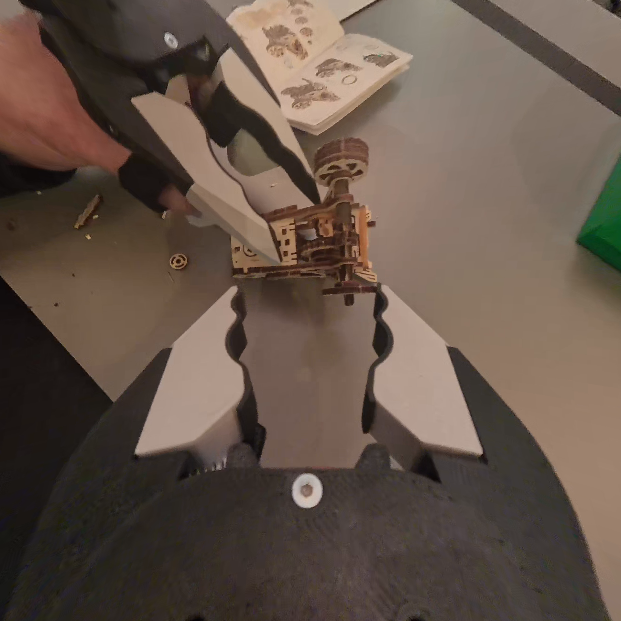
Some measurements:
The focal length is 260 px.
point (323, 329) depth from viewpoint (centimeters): 20
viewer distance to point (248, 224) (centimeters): 15
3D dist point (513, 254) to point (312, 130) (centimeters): 21
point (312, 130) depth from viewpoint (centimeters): 22
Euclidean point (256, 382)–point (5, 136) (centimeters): 20
